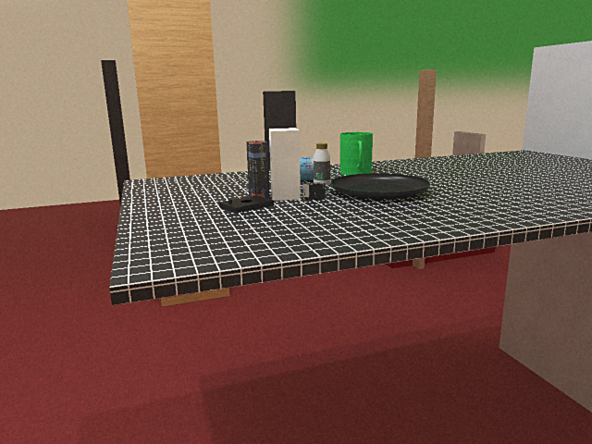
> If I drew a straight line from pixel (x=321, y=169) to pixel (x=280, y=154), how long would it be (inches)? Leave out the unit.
7.8
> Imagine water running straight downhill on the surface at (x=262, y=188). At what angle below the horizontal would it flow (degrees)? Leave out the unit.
90
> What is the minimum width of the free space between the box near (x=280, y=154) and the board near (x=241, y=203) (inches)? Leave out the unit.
1.0
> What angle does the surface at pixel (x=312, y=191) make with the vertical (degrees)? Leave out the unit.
0
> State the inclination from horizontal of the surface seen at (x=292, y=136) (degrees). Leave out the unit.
90
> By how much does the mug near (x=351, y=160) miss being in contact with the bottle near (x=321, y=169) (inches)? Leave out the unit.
4.7
